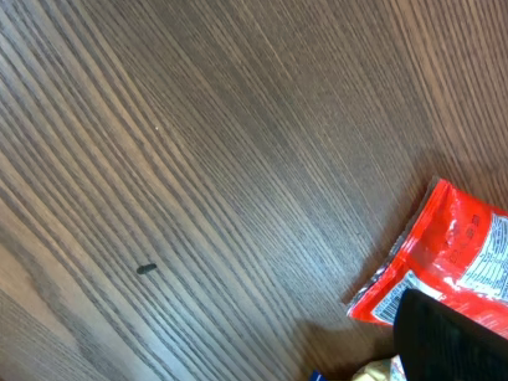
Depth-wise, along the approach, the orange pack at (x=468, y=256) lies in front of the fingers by 12.1 centimeters.
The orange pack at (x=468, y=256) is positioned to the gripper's right.
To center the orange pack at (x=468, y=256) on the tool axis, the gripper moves 16.4 centimeters to the right and 7.9 centimeters down.
